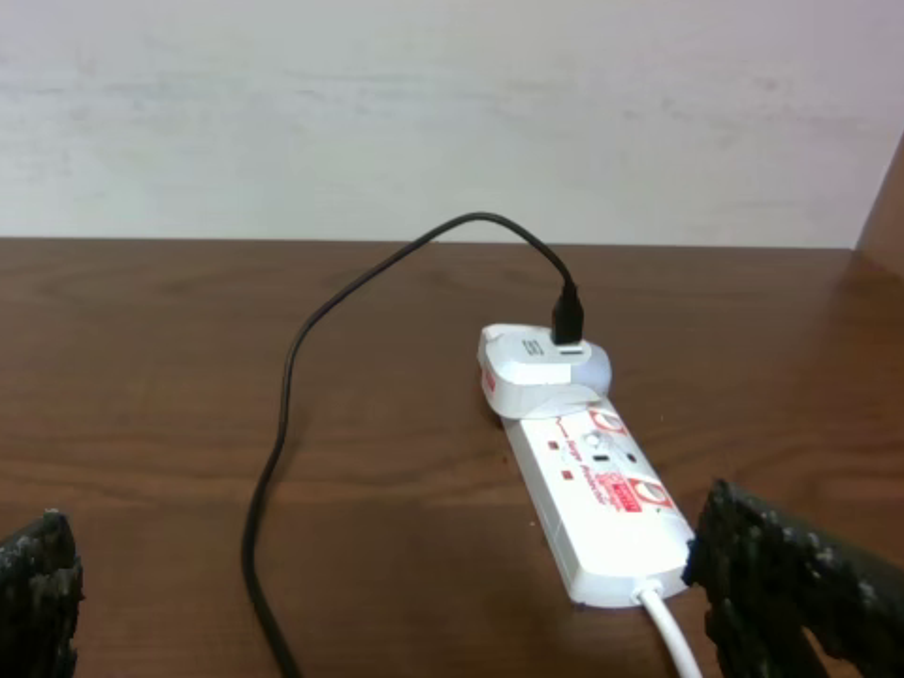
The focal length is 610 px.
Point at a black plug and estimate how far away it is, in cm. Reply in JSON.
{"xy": [569, 311], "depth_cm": 33.9}
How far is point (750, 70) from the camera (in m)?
0.547
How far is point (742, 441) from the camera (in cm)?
37.2
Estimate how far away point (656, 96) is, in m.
0.557
